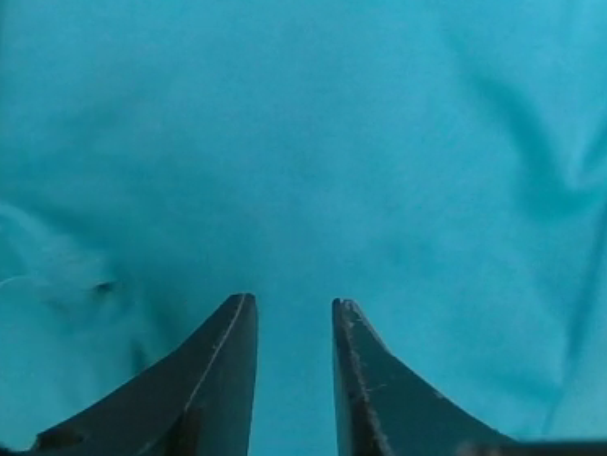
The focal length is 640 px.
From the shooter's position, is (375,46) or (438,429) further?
(375,46)

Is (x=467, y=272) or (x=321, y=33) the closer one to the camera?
(x=321, y=33)

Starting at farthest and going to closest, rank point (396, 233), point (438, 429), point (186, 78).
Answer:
point (396, 233), point (186, 78), point (438, 429)

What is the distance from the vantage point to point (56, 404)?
179 mm

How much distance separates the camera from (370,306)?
19.8 centimetres

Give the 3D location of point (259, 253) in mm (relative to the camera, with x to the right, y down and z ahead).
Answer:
(-13, 7, 185)

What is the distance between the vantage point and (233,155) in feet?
0.58

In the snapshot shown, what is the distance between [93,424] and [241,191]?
10.7 cm

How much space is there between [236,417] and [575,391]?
0.15 m

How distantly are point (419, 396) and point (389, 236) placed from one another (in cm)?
10.9

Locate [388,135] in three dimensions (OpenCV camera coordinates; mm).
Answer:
(25, -28, 189)

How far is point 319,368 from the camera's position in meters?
0.20

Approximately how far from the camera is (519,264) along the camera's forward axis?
0.21 meters

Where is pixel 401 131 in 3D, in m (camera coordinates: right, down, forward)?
(0.029, -0.029, 0.189)

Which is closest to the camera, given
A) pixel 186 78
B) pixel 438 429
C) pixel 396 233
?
pixel 438 429

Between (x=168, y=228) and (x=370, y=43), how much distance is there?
3.08 inches

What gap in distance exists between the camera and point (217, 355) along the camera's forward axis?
0.10 metres

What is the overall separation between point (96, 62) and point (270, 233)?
0.216 feet

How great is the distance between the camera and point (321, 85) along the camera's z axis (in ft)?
0.59

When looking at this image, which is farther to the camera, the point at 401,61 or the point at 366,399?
the point at 401,61

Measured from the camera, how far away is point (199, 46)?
0.557 ft

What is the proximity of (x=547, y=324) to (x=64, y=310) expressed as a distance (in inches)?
6.08

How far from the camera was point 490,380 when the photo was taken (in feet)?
0.70
